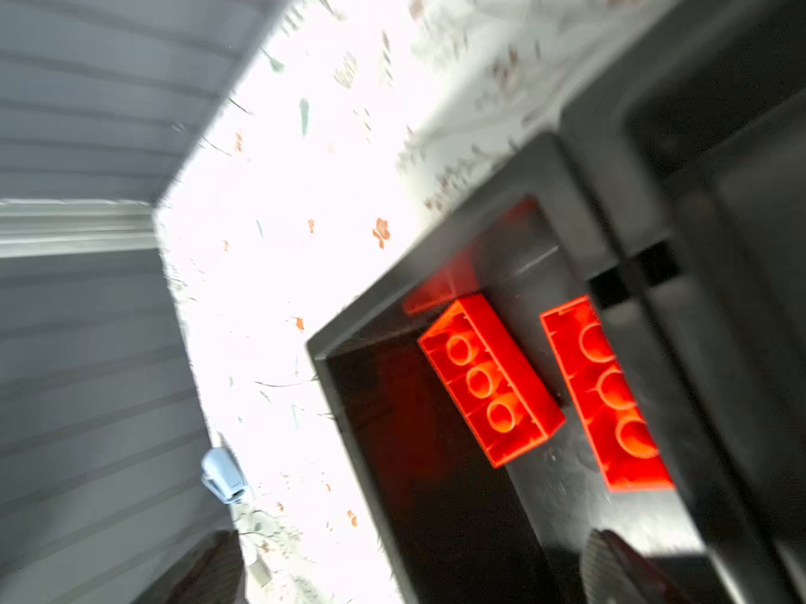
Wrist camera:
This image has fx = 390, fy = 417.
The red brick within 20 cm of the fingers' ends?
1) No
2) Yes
2
